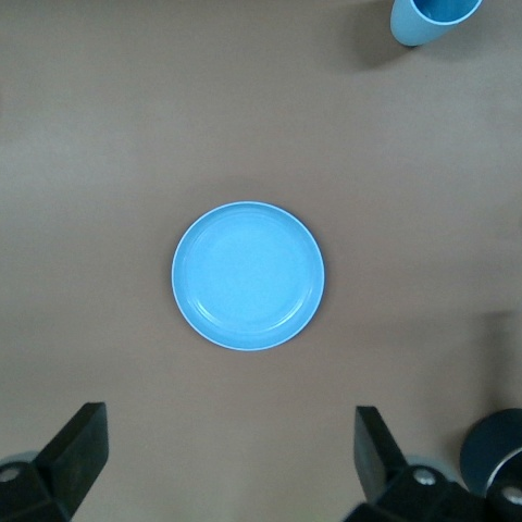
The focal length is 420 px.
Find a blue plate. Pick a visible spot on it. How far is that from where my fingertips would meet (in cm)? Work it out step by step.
Where the fingertips would meet: at (234, 415), depth ≈ 16.4 cm
Blue plate: at (249, 271), depth ≈ 55.8 cm
Ahead = object depth - fingertip depth = 55.8 - 16.4 = 39.4 cm
Right of the fingertips ≈ -0.7 cm
Down from the fingertips ≈ -4.8 cm
Distance = √(ahead² + right² + down²) = √(39.4² + (-0.7)² + (-4.8)²) = 39.7 cm
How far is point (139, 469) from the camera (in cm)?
61.8
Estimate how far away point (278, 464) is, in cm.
61.5
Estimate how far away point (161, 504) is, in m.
0.627
